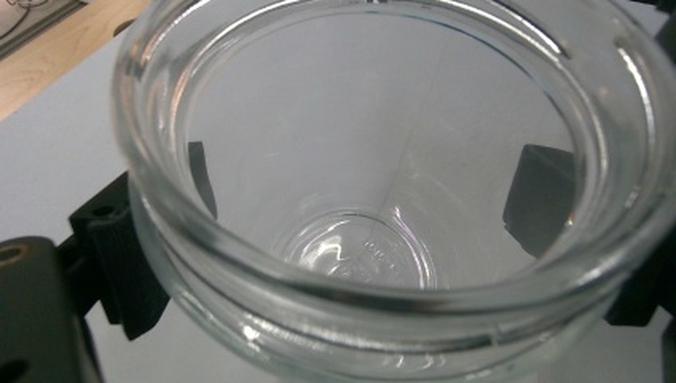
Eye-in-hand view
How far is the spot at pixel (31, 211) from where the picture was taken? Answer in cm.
22.9 cm
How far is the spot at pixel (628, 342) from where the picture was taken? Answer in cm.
19.2 cm
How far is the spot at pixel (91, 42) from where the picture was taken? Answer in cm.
34.0 cm
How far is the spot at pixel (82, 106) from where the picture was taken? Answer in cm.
27.9 cm
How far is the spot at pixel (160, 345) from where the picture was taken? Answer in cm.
18.9 cm
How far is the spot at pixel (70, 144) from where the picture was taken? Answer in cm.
25.9 cm
